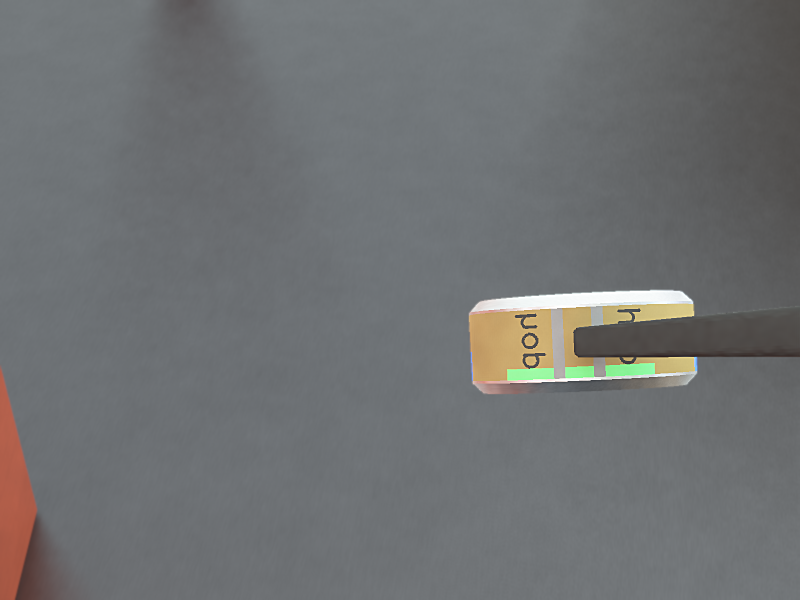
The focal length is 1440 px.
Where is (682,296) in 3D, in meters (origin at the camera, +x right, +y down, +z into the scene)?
(0.104, -0.001, 0.532)

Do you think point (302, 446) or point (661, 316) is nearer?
point (661, 316)

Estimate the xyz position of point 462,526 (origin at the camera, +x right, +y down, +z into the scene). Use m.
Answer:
(0.076, 0.274, 1.739)

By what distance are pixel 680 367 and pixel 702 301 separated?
157.3 cm

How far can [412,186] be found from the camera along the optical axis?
7.501 feet

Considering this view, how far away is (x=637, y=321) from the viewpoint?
20.13 inches

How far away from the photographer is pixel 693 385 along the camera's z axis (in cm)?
192.5

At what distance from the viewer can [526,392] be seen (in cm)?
52.0

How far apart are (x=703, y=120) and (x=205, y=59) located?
35.03 inches

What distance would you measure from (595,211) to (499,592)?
0.764 m

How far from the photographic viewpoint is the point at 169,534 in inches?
68.29

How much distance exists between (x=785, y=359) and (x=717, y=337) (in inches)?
61.13

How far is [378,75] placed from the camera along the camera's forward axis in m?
2.549

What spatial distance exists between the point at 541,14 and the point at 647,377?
2.279 metres

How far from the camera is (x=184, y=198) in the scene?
226.8cm

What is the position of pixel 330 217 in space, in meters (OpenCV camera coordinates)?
(-0.107, -0.128, 2.225)

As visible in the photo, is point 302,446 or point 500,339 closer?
point 500,339

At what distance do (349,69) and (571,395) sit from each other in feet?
2.964

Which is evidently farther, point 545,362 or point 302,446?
point 302,446

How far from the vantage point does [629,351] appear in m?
0.489

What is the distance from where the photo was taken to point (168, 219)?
2226 millimetres
